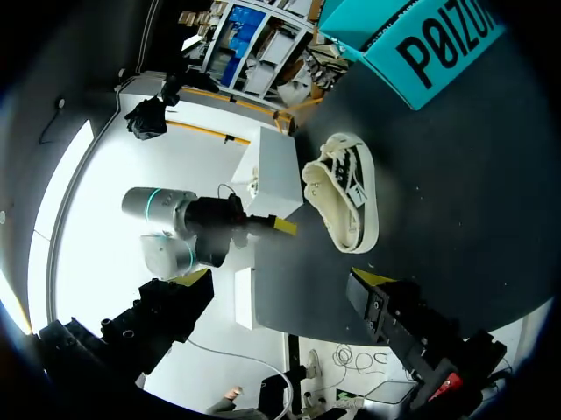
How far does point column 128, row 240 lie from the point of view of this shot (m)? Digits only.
1.200
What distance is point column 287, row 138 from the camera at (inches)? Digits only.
25.5
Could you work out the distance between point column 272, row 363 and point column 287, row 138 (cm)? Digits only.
190.5
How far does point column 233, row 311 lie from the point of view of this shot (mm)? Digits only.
1430
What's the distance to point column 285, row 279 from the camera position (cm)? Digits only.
54.0
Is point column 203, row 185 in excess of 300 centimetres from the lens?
no
